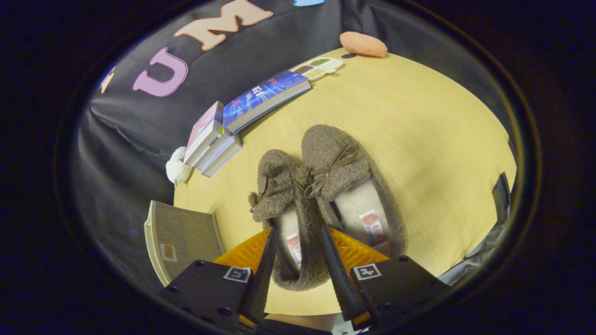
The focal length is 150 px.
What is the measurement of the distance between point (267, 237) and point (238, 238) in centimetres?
19.9

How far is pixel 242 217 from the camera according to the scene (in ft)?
0.954

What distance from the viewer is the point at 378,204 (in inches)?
5.85

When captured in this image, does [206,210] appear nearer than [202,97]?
Yes

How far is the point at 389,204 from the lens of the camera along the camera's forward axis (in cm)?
13.9

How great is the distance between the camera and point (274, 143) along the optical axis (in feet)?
1.105

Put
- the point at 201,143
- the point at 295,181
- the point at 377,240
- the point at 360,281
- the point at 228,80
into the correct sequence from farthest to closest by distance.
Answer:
1. the point at 228,80
2. the point at 201,143
3. the point at 295,181
4. the point at 377,240
5. the point at 360,281

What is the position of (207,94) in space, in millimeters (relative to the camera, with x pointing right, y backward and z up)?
(-495, -579, 479)

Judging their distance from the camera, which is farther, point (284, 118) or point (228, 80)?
point (228, 80)

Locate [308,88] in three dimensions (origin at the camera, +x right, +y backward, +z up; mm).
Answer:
(17, -359, 271)

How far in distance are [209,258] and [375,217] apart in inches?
13.09

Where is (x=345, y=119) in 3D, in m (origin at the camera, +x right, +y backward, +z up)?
(0.082, -0.269, 0.119)

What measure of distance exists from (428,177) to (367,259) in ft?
0.540

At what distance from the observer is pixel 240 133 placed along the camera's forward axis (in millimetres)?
429

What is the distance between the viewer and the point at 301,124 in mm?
319

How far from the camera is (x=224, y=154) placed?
0.393m

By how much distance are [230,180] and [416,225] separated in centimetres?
40.0

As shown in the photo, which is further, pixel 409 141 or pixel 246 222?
pixel 246 222

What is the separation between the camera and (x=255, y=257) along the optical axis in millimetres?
92

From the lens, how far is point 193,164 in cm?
37.7

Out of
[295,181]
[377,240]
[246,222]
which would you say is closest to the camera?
[377,240]

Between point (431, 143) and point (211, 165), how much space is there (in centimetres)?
53.1

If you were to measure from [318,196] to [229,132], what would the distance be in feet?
1.125
